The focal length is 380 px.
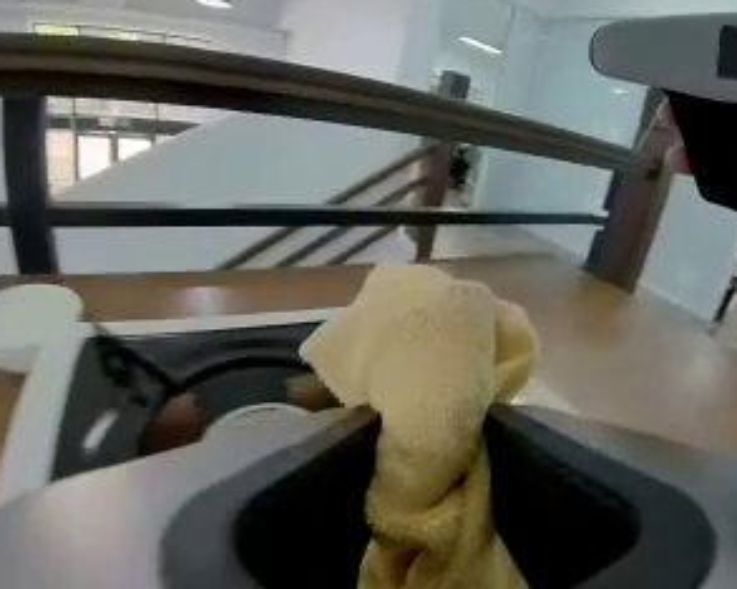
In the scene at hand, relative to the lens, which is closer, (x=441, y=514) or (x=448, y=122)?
(x=441, y=514)

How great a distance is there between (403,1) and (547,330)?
349.3 cm

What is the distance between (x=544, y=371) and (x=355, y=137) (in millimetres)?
2024

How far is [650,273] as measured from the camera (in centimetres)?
280.3

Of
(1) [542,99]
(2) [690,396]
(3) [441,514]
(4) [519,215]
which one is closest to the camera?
(3) [441,514]

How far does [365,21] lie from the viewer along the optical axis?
333.0cm

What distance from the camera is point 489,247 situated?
10.796 ft

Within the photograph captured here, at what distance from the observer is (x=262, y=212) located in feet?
1.984

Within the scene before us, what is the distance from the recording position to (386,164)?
2297 mm

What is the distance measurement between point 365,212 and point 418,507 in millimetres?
629

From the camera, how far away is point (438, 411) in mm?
98

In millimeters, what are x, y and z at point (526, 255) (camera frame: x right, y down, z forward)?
(353, -81, 798)

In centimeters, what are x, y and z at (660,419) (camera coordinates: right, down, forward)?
(31.8, 15.4, 35.1)

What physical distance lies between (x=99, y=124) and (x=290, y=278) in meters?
7.782

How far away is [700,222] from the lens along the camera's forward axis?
2335mm

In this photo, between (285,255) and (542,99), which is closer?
(285,255)

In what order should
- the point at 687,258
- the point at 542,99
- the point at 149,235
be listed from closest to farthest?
the point at 149,235
the point at 687,258
the point at 542,99

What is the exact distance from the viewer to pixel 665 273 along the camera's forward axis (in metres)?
2.676

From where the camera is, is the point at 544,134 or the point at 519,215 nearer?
the point at 544,134

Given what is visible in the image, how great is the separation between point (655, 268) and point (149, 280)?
360.0cm

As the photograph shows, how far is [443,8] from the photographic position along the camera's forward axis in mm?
2979

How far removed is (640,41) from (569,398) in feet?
1.206

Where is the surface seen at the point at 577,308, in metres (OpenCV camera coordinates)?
(0.349, 0.032, 0.585)
